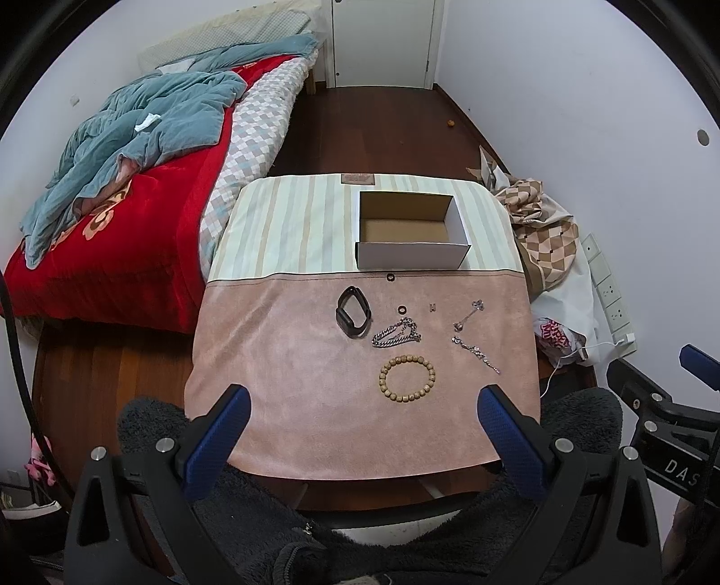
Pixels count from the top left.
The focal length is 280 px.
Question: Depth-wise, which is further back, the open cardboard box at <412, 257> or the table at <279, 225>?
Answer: The table is deeper.

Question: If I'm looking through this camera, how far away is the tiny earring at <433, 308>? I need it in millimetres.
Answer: That's 433 mm.

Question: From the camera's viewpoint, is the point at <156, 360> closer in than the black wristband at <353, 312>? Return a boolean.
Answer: false

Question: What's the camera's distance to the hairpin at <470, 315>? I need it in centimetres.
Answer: I'd say 43.1 cm.

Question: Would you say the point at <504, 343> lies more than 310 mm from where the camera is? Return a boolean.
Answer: true

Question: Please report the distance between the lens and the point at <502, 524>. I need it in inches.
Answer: Estimated at 8.7 in.

